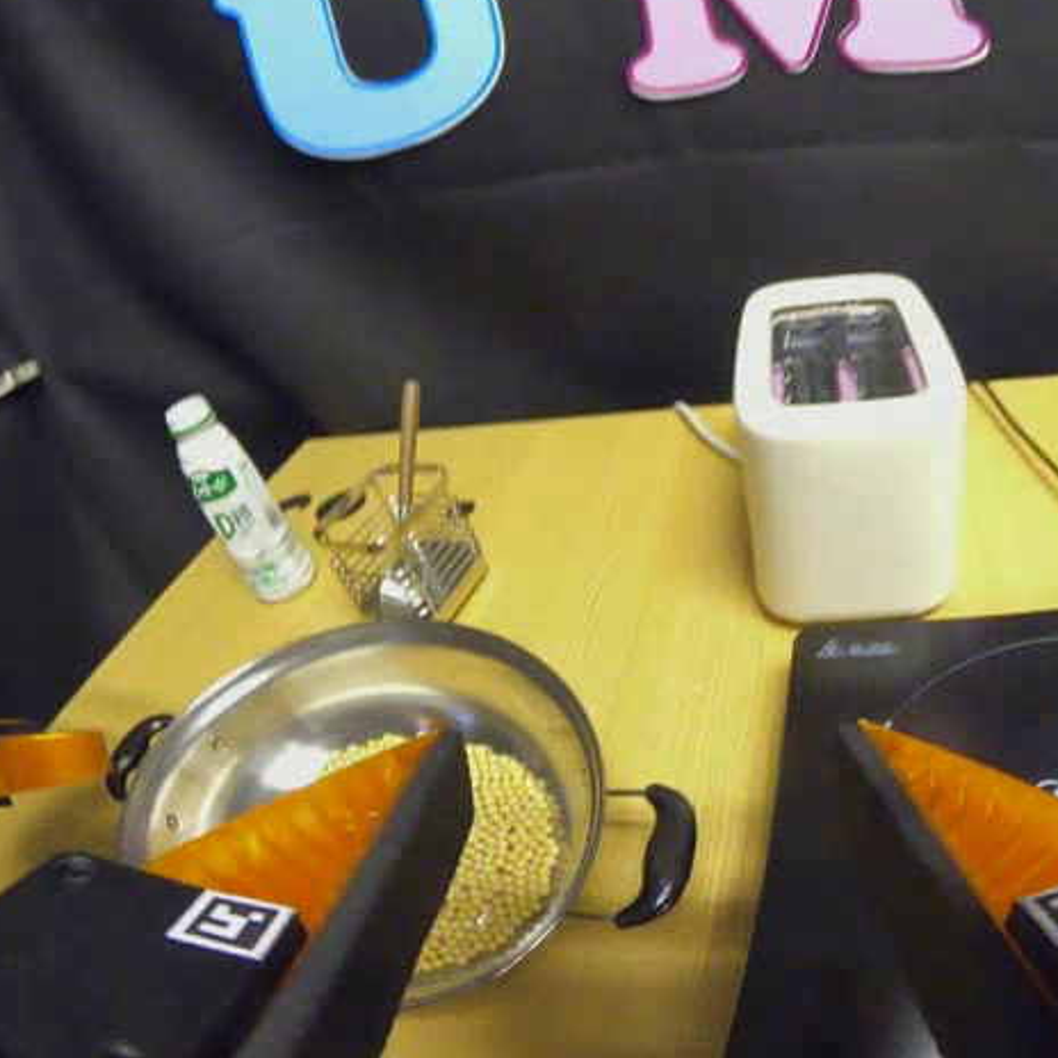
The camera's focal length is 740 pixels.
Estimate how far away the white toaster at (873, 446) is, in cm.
40.4
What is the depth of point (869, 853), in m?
0.110
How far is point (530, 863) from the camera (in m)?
0.295
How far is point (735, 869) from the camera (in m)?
0.302
